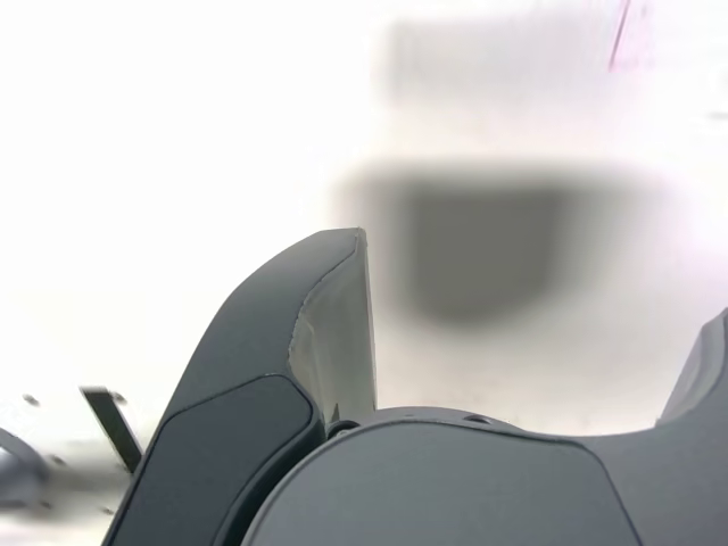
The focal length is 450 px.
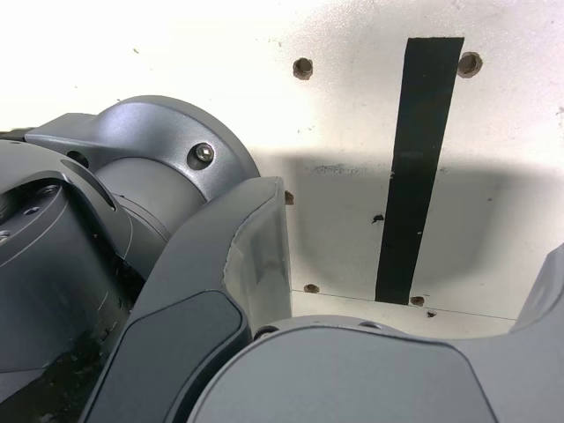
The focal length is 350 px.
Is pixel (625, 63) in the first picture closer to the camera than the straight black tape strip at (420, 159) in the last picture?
no
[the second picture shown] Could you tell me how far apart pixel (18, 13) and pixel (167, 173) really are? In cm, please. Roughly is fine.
about 10 cm
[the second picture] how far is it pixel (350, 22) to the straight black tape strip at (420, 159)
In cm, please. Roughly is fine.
about 7 cm
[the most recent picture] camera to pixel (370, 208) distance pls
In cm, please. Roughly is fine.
about 18 cm
